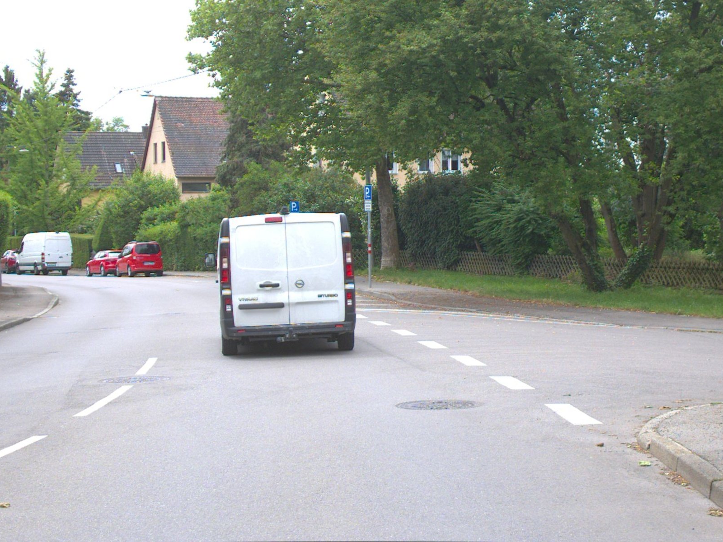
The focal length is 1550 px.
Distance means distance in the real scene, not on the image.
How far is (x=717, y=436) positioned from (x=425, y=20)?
86.3 feet

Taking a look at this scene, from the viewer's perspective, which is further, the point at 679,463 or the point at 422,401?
the point at 422,401

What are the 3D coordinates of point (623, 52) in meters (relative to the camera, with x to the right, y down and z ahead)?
(6.45, -5.34, 38.12)

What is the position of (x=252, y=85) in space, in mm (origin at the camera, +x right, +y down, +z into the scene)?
(-3628, -6129, 51480)

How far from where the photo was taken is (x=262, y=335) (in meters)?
19.9

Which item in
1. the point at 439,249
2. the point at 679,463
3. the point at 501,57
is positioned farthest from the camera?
the point at 439,249

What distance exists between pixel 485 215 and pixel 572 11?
17.9 metres

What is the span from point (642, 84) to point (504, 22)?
10.1m

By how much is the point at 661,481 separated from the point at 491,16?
82.0ft

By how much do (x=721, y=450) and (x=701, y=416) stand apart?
2.77 meters

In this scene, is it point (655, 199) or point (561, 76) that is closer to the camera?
point (561, 76)

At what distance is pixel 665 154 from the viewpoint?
1725 inches

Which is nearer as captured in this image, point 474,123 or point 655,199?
point 474,123

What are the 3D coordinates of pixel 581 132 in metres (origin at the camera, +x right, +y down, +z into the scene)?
(5.02, -3.14, 35.34)

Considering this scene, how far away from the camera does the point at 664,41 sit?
38.6 meters

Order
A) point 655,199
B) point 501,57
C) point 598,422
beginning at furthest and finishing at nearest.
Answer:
point 655,199
point 501,57
point 598,422

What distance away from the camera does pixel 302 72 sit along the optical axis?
52.0 metres

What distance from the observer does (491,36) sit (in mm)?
33714

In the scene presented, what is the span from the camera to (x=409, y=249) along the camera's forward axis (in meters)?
53.1

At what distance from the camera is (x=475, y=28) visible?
34.2 meters

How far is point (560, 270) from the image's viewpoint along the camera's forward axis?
4792cm

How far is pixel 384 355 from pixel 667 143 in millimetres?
24865

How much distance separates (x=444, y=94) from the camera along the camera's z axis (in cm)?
3647
